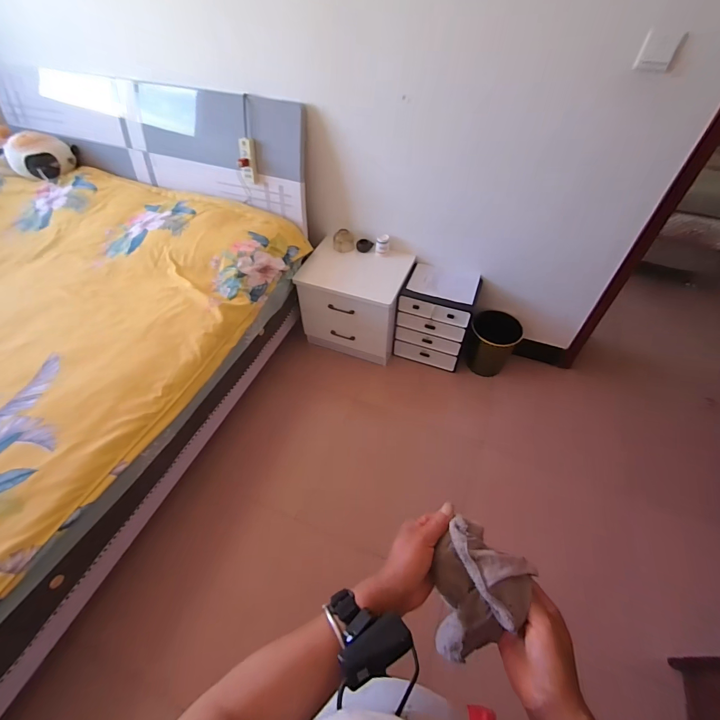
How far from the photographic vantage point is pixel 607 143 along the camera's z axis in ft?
3.995

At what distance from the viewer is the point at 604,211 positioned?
4.444 ft

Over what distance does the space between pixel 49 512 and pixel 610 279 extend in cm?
203.0

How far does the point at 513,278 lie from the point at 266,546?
60.45 inches

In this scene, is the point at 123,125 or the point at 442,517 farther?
the point at 123,125

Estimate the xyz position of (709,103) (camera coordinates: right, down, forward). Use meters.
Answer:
(0.992, -0.728, 1.046)

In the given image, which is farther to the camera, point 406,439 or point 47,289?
point 406,439

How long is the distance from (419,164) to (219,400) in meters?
1.330

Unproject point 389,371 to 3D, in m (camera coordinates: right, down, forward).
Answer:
(0.162, 0.062, 2.005)

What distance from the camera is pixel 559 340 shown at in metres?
1.766

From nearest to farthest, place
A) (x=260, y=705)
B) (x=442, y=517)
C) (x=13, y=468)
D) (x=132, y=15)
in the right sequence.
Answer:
1. (x=260, y=705)
2. (x=442, y=517)
3. (x=13, y=468)
4. (x=132, y=15)

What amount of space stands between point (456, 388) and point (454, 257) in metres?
0.727

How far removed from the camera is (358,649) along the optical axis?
34.7 centimetres

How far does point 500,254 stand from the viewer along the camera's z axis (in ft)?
5.394

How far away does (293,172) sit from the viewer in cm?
157.0

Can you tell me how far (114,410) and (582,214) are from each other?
1.770 metres

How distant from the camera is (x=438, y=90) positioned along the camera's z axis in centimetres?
144.3

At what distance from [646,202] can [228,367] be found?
63.64 inches

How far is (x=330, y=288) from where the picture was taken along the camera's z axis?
167.1 cm

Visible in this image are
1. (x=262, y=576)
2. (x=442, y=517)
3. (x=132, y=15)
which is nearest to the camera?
(x=442, y=517)

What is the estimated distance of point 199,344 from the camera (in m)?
1.305

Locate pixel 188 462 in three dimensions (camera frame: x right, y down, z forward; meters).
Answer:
(-0.665, 0.397, 1.428)
